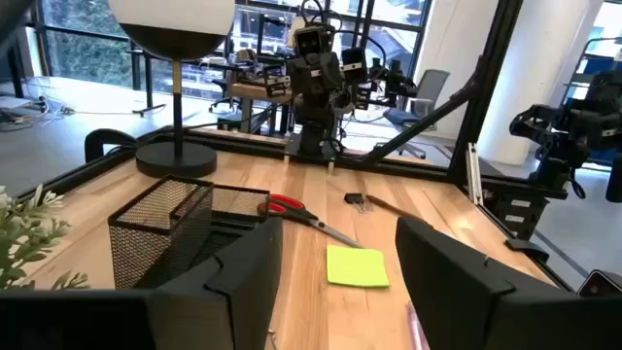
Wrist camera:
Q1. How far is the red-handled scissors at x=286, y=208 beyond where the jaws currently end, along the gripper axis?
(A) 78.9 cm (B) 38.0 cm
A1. B

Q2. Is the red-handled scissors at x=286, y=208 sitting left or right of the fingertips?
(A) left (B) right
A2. A

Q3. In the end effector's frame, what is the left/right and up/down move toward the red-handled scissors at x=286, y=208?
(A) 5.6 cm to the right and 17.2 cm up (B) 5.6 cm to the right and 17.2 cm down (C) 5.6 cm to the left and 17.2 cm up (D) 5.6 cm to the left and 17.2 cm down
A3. D

